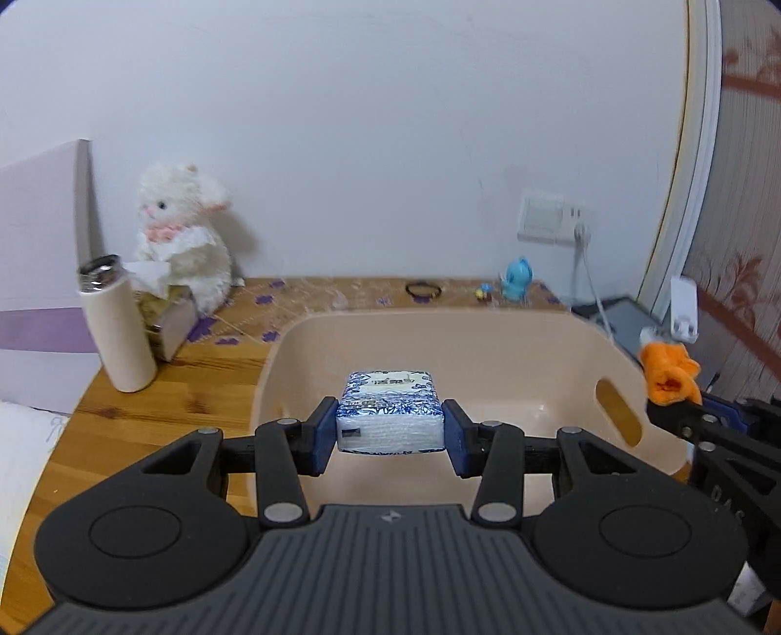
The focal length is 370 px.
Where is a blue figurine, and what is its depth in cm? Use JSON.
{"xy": [519, 274], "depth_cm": 60.6}
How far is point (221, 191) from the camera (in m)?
0.463
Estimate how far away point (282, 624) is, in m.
0.034
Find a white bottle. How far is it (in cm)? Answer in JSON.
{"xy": [115, 320], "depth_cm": 30.9}
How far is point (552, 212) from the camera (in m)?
0.639
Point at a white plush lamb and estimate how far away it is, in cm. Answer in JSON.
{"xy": [177, 201], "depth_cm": 43.3}
